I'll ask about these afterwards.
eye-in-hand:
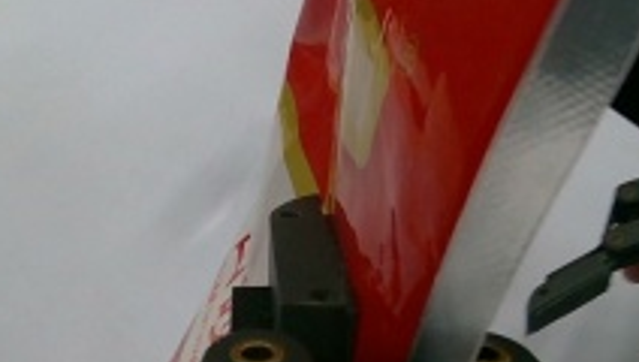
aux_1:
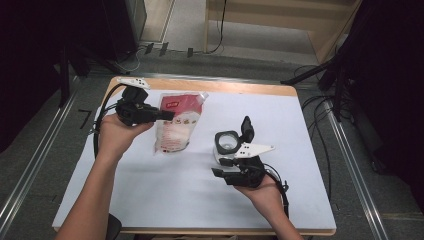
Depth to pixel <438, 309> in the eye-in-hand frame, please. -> About 7.0 centimeters.
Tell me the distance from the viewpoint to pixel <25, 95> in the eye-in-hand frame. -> It's 34.7 centimeters away.
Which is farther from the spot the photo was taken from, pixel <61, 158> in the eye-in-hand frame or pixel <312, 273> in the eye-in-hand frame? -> Pixel <61, 158> in the eye-in-hand frame is the farther one.
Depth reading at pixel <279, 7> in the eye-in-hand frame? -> Close to 47.3 centimeters.
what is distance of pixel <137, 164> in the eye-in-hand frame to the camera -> It's roughly 34.7 centimeters from the lens.
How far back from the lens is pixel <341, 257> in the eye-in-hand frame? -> 9.3 centimeters from the camera.
